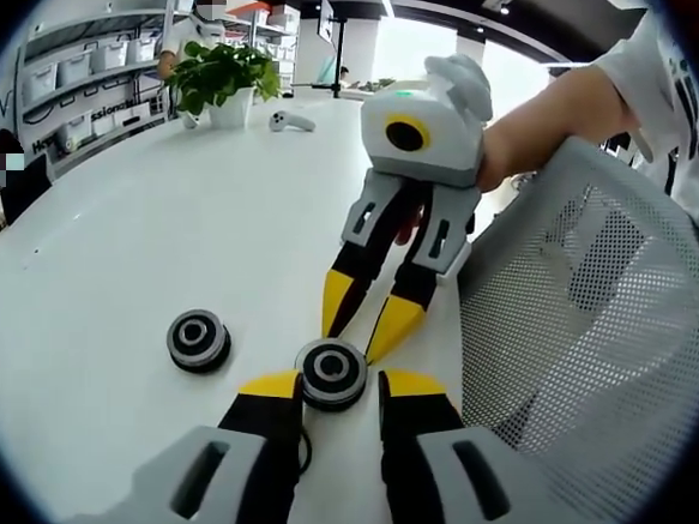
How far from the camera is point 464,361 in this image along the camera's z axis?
7.11 inches

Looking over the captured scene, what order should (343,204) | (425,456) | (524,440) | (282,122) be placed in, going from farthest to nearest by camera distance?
(282,122) > (343,204) > (524,440) > (425,456)

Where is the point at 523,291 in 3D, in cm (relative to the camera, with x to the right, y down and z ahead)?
(14.4, 2.5, 17.4)

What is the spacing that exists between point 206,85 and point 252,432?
2.574 ft

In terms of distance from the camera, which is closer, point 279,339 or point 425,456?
point 425,456

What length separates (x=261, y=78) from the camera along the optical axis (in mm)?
556

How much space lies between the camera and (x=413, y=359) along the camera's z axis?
16.4cm

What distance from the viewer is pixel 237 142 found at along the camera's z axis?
517 millimetres

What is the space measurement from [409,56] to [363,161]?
4990 millimetres

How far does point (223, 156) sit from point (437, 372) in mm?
509

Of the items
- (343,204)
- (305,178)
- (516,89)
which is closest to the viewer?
(343,204)

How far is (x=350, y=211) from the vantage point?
18.3cm

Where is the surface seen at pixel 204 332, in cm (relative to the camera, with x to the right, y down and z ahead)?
(-9.0, 4.4, 13.5)

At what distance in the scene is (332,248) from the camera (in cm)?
24.3

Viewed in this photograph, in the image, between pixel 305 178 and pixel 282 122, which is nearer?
pixel 305 178

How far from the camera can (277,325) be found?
0.17 meters

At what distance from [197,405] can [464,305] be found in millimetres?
233

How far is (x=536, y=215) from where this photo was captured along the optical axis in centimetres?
18.5

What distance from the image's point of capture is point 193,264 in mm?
206

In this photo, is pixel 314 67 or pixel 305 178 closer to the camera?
pixel 305 178

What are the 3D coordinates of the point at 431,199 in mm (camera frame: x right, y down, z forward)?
(54, -41, 160)

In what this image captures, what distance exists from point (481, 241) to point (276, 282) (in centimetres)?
20.4

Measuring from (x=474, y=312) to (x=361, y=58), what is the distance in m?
5.34
